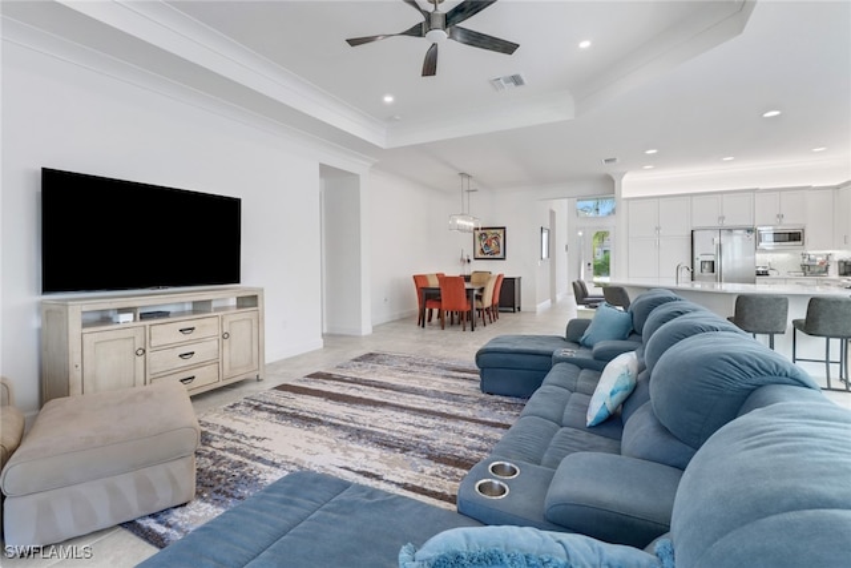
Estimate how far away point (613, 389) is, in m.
1.95
